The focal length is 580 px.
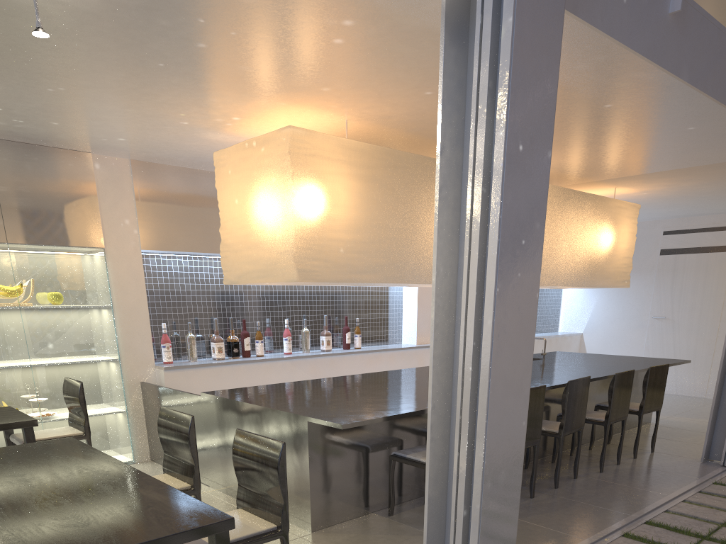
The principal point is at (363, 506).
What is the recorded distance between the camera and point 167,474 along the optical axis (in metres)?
1.68

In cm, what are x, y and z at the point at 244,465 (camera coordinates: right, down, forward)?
(-27, -10, 134)

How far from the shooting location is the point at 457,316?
125 cm

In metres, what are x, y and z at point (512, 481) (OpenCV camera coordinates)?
(0.33, -0.06, 1.29)

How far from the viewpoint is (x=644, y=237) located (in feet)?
14.2

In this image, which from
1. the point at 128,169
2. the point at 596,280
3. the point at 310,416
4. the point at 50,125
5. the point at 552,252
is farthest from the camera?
the point at 596,280

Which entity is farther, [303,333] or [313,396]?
[303,333]

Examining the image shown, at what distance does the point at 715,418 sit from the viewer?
2.58 m

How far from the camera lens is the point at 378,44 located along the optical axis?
4.21ft

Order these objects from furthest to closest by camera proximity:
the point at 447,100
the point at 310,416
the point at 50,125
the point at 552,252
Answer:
the point at 552,252
the point at 50,125
the point at 310,416
the point at 447,100

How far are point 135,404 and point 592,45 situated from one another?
207cm

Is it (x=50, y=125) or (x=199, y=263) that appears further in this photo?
(x=199, y=263)

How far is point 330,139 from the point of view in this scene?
1759mm

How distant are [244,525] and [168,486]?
0.60 ft

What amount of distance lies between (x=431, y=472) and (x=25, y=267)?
1833mm

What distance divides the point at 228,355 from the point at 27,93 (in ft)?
4.49

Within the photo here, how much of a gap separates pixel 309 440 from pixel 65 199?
143 centimetres

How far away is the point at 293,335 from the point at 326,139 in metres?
1.48

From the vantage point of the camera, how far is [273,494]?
1295mm

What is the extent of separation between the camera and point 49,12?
1.13 meters

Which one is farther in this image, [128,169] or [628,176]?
[628,176]

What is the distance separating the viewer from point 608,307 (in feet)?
15.2

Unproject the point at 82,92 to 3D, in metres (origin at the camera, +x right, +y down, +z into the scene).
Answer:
(-0.76, -1.12, 1.57)
